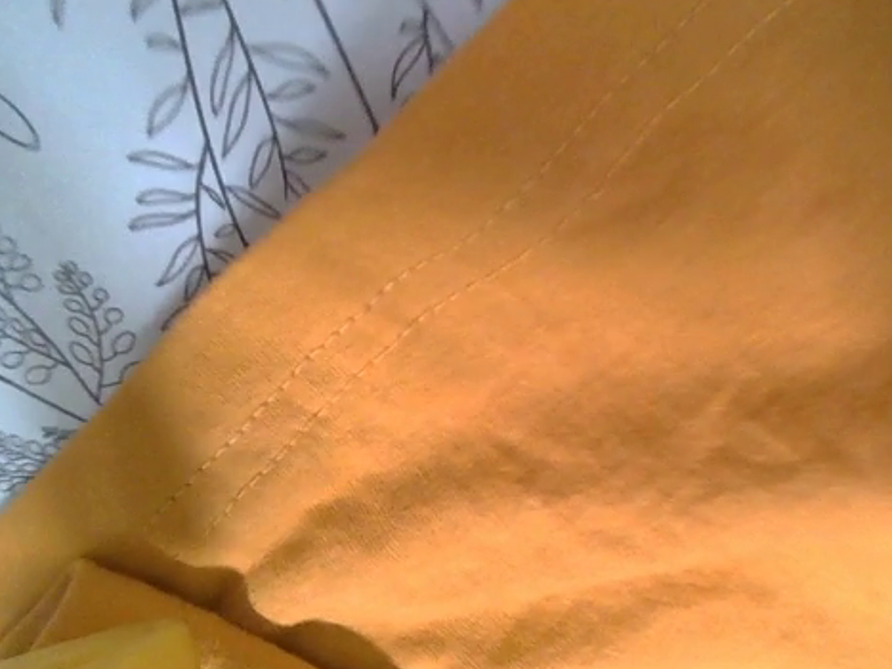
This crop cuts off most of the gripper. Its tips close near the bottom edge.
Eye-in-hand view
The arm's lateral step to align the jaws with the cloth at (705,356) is 20 mm to the right.
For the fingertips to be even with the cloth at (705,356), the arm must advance 26 mm.
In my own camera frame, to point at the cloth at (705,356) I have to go up.
